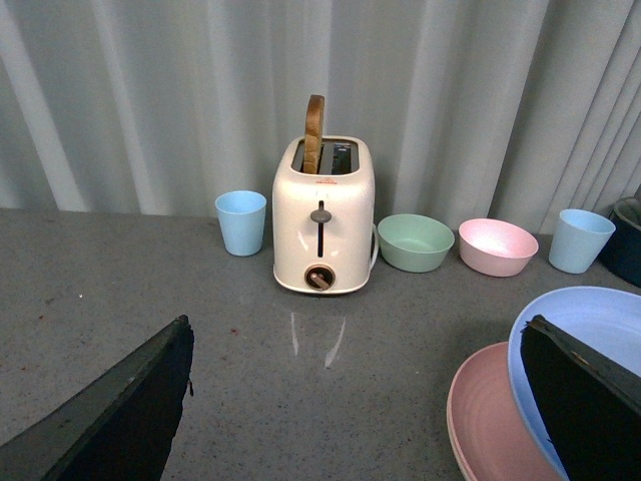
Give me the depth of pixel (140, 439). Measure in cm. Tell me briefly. 7.5 centimetres or so.
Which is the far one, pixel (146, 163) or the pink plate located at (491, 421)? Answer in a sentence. It's pixel (146, 163).
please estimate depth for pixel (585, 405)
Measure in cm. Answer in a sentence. It's 7.9 centimetres away.
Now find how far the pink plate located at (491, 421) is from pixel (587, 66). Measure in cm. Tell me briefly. Somewhere around 50.8 centimetres.
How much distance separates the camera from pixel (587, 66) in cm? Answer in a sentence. It's 56.3 centimetres away.
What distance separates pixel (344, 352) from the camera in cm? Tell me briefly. Roughly 47.5 centimetres.
